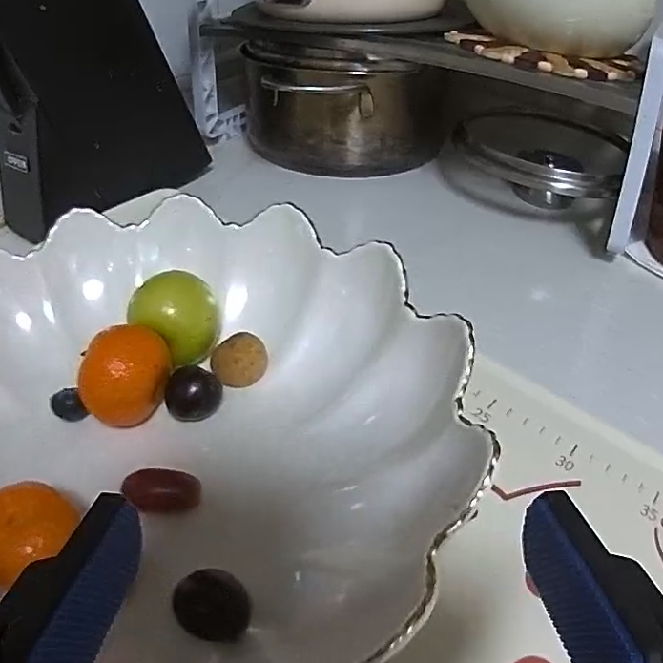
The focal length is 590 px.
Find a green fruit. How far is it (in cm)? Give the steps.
Location: (176, 304)
Opposite edges: (144, 282), (212, 346)
Span in the image = sqrt((212 - 144)**2 + (346 - 282)**2) = 93 px
Real span ~ 4.6 cm
Depth = focal length * real span / span in the image = 590 * 4.6 / 93 = 29.2 cm
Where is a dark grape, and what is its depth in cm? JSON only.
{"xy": [213, 604], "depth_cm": 18.8}
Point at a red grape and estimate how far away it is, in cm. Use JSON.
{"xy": [159, 489], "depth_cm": 22.6}
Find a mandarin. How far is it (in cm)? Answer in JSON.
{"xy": [125, 375], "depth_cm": 24.8}
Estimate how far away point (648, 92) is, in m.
0.306
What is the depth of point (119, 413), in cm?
25.5
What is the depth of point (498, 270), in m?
0.397
